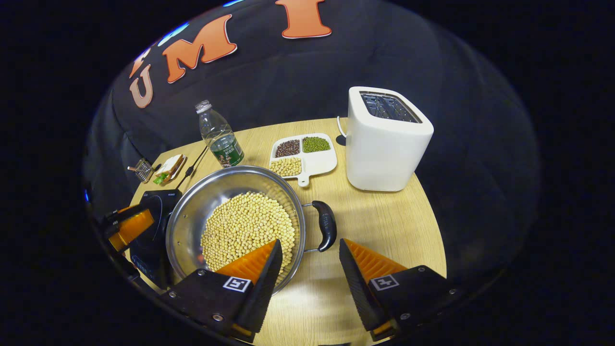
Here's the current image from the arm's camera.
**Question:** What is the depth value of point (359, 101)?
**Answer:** 0.19 meters

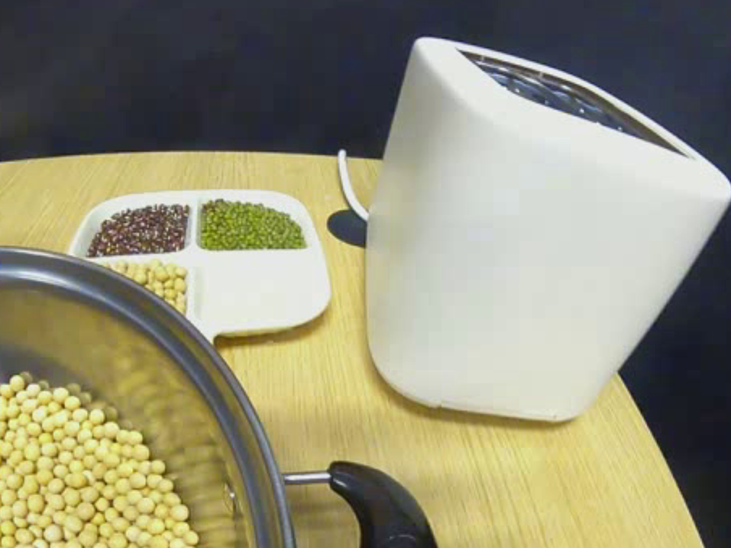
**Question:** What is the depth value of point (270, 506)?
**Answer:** 0.12 meters

